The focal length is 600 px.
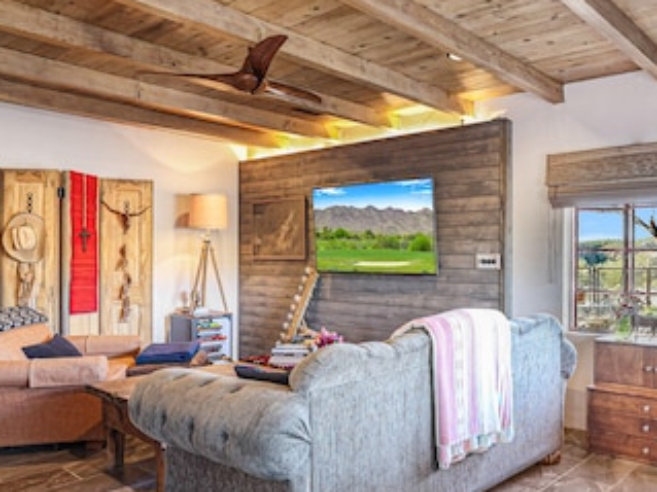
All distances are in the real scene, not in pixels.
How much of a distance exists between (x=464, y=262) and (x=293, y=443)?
3.06 metres

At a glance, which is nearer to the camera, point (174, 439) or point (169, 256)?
point (174, 439)

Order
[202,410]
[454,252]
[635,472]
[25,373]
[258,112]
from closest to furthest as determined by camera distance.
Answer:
[202,410] → [635,472] → [25,373] → [454,252] → [258,112]

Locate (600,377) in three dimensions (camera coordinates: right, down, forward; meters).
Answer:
(1.81, 0.88, 3.73)

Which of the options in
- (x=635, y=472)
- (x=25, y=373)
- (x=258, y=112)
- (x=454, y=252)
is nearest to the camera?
(x=635, y=472)

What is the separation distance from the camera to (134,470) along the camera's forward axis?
151 inches

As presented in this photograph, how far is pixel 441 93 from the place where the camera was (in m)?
4.90

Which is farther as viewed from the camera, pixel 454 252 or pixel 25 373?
pixel 454 252

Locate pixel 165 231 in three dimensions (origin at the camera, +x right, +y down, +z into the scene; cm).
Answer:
(-163, -14, 671)

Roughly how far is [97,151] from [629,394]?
17.1 ft

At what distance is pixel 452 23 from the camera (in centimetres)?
353

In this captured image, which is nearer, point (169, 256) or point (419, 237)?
point (419, 237)

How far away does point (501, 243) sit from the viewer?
4605 mm

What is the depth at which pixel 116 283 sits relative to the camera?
20.8ft

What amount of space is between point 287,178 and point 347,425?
4.54 meters

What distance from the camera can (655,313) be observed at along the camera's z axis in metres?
3.94

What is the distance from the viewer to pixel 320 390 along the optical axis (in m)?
2.24

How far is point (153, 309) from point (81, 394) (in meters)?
2.39

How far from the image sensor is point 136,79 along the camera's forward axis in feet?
16.8

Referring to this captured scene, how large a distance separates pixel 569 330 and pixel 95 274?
14.5 feet

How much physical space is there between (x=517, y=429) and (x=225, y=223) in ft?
13.8

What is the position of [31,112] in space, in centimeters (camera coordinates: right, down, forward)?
(-254, -117, 594)

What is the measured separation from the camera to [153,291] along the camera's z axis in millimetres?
6604
